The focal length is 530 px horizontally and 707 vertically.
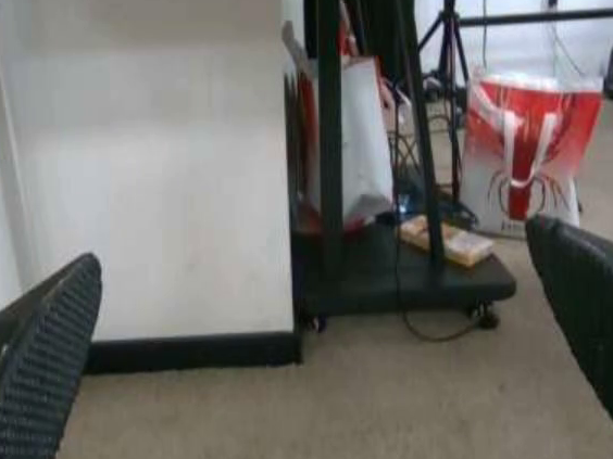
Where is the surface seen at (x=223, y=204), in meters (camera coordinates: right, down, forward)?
(-0.136, -0.031, 0.870)

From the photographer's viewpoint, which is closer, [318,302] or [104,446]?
[104,446]

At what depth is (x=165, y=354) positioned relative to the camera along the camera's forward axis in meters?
0.931

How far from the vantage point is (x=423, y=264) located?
107.4cm

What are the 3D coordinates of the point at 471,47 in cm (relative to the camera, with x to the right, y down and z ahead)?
(86.6, -71.8, 281.7)

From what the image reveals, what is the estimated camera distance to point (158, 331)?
3.038 ft

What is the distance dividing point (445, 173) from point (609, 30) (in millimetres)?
1757

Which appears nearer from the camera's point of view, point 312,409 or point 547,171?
point 312,409

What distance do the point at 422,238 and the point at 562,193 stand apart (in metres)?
0.397

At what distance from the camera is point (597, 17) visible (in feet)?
8.782

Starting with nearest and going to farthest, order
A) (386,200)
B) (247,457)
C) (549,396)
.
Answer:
1. (247,457)
2. (549,396)
3. (386,200)

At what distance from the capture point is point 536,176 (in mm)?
1293

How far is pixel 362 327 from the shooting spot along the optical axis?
104.3cm

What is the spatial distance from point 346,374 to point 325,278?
0.556 feet

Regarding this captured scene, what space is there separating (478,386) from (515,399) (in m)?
0.056

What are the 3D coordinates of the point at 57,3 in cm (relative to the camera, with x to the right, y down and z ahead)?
(-37.7, -25.7, 76.8)

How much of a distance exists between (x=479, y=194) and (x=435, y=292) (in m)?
0.442

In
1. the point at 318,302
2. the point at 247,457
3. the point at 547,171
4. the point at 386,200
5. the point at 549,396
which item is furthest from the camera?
the point at 547,171

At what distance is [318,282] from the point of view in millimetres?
1026

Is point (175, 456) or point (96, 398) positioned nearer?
point (175, 456)

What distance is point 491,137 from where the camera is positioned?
4.323 ft

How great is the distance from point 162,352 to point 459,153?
0.925 meters

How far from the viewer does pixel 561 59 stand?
112.67 inches
